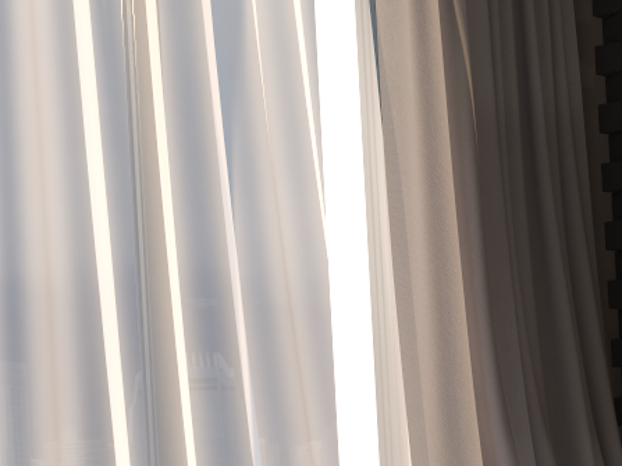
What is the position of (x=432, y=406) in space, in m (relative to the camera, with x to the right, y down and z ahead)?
(0.34, 0.50, 3.52)

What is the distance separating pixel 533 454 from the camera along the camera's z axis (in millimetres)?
3668

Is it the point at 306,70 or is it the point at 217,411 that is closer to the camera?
the point at 217,411

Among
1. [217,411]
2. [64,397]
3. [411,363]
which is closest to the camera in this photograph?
[64,397]

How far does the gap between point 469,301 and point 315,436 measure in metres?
0.67

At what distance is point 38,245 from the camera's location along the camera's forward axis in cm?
269

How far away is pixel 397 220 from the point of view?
3.50 m

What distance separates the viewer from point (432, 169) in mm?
3601

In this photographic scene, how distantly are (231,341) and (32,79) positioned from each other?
731 mm

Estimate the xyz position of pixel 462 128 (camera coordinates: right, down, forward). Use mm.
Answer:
(446, -311, 3653)

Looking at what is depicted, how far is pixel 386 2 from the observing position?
3.56 m

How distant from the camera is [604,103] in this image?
4083 mm

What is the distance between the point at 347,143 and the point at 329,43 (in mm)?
269

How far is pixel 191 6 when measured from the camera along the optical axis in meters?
3.05

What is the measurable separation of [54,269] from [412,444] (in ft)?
3.92

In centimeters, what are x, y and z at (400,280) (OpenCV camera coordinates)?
(25, 13, 349)

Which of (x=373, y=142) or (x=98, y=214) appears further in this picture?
(x=373, y=142)

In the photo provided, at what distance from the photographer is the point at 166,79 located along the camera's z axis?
3.06 m

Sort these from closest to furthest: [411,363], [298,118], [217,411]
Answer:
1. [217,411]
2. [298,118]
3. [411,363]

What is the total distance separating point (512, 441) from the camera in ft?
11.6

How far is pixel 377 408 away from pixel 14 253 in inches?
45.4

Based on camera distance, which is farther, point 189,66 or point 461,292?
point 461,292

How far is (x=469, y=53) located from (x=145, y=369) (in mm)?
1456
